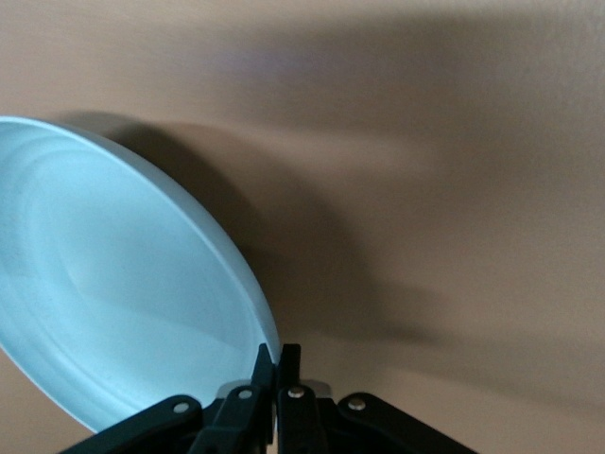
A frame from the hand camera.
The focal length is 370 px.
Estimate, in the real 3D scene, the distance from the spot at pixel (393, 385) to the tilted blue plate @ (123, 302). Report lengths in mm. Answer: 151
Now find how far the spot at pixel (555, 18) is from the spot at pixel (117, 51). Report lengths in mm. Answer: 165
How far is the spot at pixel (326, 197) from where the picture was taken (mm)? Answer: 153
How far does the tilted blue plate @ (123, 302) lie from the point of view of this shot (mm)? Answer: 201
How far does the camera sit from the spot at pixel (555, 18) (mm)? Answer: 103
